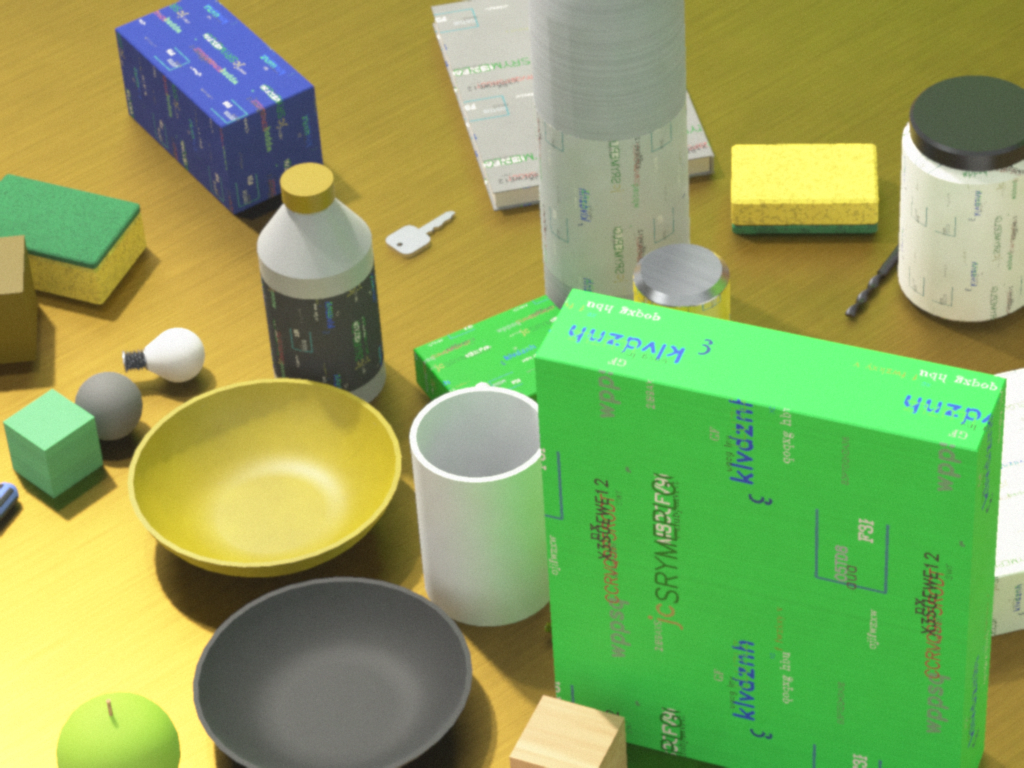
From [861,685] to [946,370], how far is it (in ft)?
0.60

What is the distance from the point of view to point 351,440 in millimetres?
1896

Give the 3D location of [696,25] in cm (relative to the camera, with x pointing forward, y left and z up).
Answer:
(221.5, -12.4, 24.0)

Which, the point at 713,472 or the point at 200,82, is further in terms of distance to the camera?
the point at 200,82

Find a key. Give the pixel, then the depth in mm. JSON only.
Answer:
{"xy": [415, 237], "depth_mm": 2057}

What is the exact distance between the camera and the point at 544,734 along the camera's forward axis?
5.529ft

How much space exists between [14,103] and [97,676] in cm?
53.5

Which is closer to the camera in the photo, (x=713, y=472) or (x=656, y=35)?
(x=713, y=472)

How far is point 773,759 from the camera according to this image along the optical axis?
1703mm

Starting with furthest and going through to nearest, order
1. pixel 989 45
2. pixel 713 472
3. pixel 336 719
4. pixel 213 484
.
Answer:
pixel 989 45 → pixel 213 484 → pixel 336 719 → pixel 713 472

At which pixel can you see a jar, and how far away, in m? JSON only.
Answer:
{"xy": [964, 199], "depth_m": 1.906}

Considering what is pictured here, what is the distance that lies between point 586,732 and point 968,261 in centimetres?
42.2

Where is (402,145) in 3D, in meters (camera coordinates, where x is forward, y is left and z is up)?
(2.133, 0.071, 0.154)

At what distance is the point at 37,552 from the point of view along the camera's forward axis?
1.87 metres

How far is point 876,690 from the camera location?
1.64 meters

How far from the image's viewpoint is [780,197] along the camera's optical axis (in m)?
2.03

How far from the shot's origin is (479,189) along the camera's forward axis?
2.10 metres

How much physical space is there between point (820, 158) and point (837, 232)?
0.05 metres

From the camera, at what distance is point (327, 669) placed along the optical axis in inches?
70.23
